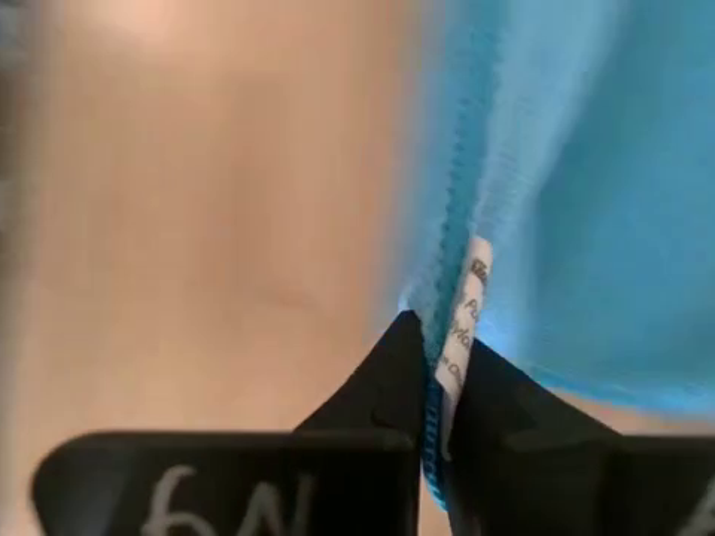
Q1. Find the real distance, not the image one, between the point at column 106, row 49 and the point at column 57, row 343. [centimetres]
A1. 19.2

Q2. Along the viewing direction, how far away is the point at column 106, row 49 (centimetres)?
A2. 31.1

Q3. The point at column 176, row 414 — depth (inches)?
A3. 11.0

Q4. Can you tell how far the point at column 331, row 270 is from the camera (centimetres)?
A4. 24.6

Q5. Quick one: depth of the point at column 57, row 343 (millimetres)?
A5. 318

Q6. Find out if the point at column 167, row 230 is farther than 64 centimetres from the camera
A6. No

